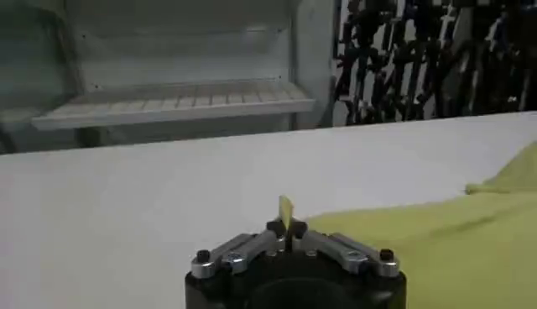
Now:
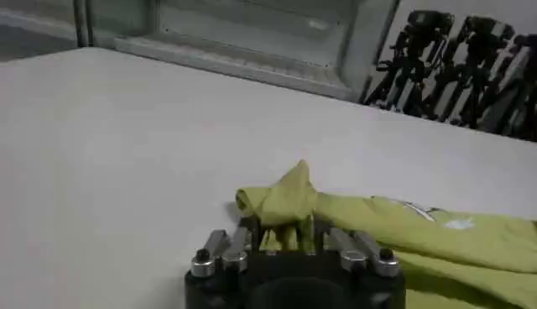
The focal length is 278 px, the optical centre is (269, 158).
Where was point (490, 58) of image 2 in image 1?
[436, 27]
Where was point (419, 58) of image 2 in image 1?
[371, 45]
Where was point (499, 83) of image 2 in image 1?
[450, 47]
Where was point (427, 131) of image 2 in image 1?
[424, 143]
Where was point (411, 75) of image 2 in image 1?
[369, 66]
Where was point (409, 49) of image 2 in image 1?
[358, 39]
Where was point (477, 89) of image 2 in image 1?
[433, 60]
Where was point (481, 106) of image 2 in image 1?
[440, 74]
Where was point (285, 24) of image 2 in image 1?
[224, 46]
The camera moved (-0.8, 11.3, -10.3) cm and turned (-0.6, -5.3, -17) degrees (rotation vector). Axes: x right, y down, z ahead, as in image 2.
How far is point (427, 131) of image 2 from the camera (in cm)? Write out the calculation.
Same point in image 1: (424, 143)
Lens distortion: small
With the camera's turn undone = (424, 143) rotated by (0.6, 5.3, 17) degrees = (457, 192)
Disparity in y = 192 − 131 = 61 px
Pixels from centre = 192 − 158 = 34 px
Depth = (focal length × move down − pixels from centre × move ahead) ÷ disparity = (278 × 11.3 − 34 × (-10.3)) ÷ 61 = (3141.4 − (-350.2)) ÷ 61 = 3491.6 ÷ 61 = 57.2 cm
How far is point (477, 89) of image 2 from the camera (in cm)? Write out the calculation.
Same point in image 1: (433, 60)
Lens distortion: small
With the camera's turn undone = (433, 60) rotated by (0.6, 5.3, 17) degrees = (494, 110)
Disparity in y = 110 − 89 = 21 px
Pixels from centre = 110 − 158 = -48 px
Depth = (focal length × move down − pixels from centre × move ahead) ÷ disparity = (278 × 11.3 − (-48) × (-10.3)) ÷ 21 = (3141.4 − 494.4) ÷ 21 = 2647 ÷ 21 = 126.0 cm
